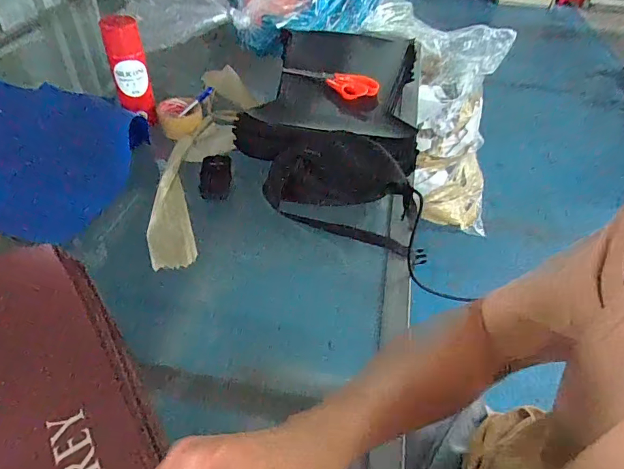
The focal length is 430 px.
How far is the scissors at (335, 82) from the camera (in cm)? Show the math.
Edge pixels: (282, 72), (376, 80)
Actual size across the view ≈ 19.8 cm
Size in pixels = √((376 − 282)² + (80 − 72)²) = 94 px
Depth = focal length × actual size ÷ size in pixels = 430 × 19.8 ÷ 94 = 90.6 cm
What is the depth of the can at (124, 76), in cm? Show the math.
Edge pixels: (124, 14), (151, 125)
Actual size across the view ≈ 22.0 cm
Size in pixels = √((151 − 124)² + (125 − 14)²) = 114 px
Depth = focal length × actual size ÷ size in pixels = 430 × 22.0 ÷ 114 = 83.0 cm
